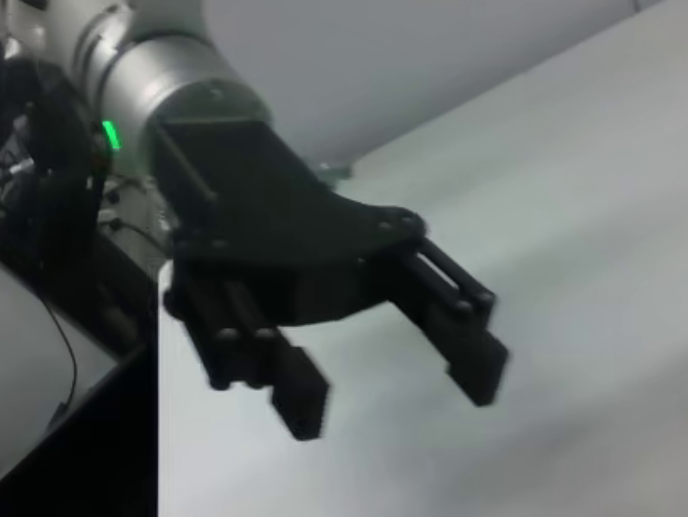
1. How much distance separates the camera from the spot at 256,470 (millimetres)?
roughly 466 millimetres
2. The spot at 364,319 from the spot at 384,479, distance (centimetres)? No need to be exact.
roughly 15 centimetres
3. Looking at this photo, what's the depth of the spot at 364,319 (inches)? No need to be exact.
roughly 22 inches
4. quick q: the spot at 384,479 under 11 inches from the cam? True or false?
false
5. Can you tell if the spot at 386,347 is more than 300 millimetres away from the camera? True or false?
true
